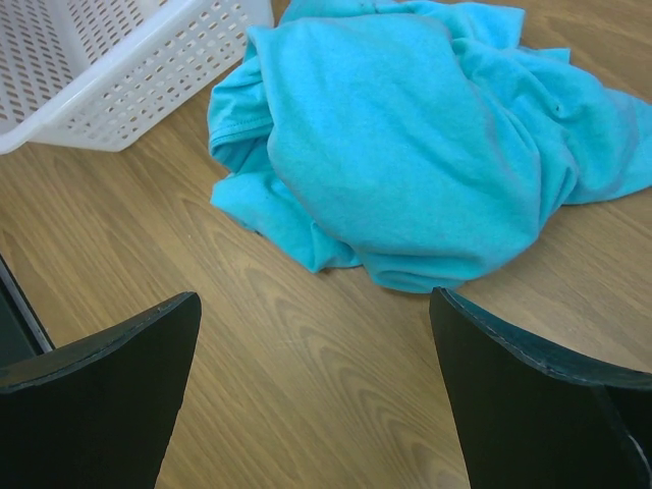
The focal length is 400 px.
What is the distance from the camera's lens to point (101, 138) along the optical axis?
33.2 cm

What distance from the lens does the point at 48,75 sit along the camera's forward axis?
373 millimetres

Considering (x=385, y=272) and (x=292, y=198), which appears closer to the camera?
(x=385, y=272)

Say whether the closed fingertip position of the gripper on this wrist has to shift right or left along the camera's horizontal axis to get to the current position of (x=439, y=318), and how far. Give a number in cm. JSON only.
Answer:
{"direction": "right", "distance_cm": 4.4}

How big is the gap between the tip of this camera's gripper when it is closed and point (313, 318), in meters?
0.149

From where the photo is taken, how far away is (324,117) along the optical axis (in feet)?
0.745

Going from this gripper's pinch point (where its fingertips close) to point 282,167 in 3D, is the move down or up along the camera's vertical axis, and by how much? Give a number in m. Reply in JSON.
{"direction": "up", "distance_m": 0.064}

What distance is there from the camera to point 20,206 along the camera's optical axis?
41.6cm

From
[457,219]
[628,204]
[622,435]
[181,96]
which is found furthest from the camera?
[181,96]

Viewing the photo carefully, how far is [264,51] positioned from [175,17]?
6.3 centimetres

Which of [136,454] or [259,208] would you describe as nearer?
[136,454]

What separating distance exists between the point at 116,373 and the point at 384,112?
18.8 centimetres

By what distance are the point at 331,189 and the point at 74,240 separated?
0.964 ft

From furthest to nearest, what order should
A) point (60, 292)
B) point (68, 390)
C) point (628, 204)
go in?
point (60, 292) > point (628, 204) > point (68, 390)

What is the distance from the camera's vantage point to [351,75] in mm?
228

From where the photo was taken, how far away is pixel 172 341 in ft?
0.405

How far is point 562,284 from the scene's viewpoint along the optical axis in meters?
0.249

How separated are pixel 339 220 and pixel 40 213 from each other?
0.350m

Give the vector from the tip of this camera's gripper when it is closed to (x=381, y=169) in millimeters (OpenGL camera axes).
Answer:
(35, 62, -74)

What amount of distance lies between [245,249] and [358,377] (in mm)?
132

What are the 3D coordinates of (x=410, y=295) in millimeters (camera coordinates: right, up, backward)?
(56, -33, -276)

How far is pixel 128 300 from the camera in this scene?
1.150 feet

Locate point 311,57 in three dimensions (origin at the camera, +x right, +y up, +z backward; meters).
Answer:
(-0.010, 0.111, -0.235)

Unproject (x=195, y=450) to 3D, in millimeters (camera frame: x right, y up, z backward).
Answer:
(-102, -156, -306)

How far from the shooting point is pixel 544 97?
0.238 metres

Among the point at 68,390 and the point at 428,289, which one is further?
the point at 428,289

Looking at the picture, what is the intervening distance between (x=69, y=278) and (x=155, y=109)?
0.179 m
